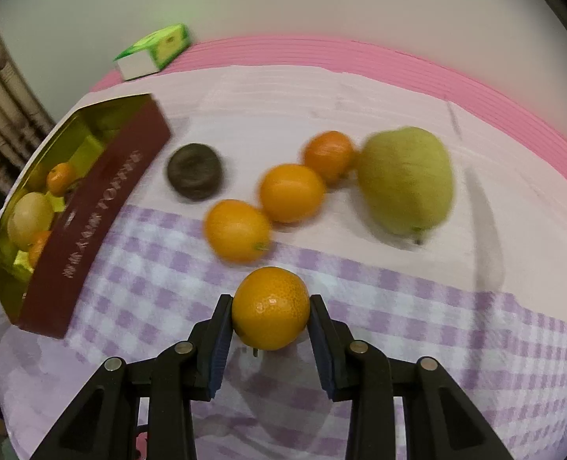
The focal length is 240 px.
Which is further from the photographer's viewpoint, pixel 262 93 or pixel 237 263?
pixel 262 93

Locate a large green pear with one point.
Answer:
[407,179]

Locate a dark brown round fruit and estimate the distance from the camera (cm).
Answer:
[195,172], 15.6 cm

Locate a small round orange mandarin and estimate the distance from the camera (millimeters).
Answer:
(271,308), 97 millimeters

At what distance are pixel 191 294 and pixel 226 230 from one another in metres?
0.048

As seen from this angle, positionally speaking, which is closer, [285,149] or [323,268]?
[323,268]

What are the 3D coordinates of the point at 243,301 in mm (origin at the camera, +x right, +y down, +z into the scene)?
(-17, 31, 101)

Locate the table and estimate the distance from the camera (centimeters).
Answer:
[428,319], 12.2 centimeters

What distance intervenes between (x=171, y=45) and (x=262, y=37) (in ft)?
0.554

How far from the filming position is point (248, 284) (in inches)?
4.20

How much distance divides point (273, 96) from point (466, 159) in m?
0.207

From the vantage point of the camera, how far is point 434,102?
0.224 metres

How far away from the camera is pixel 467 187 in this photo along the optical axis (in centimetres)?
16.3

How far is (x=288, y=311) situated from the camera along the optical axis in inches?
3.85

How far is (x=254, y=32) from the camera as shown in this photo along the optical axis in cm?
33.9

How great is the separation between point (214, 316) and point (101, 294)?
118mm

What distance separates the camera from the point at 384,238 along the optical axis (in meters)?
0.148

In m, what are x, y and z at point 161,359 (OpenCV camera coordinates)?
(-0.040, 0.043, 0.065)

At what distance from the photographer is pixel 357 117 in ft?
0.677

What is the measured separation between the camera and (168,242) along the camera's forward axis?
0.155 meters

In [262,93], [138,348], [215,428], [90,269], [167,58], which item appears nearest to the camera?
[215,428]
